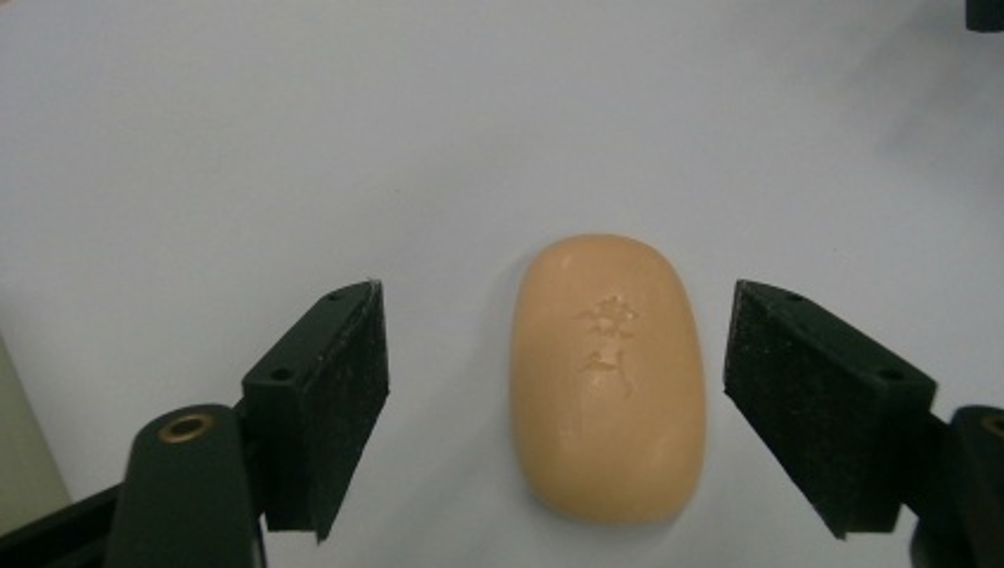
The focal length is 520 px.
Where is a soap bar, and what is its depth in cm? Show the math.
Location: (605, 356)
Endpoints: (607, 235), (607, 521)
Apparent span = 521 - 235 = 286 px
True span ≈ 8.8 cm
Depth = focal length * true span / apparent span = 520 * 8.8 / 286 = 16.0 cm
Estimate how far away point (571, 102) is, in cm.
23.5
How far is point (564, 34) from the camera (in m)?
0.260
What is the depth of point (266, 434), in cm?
6.7
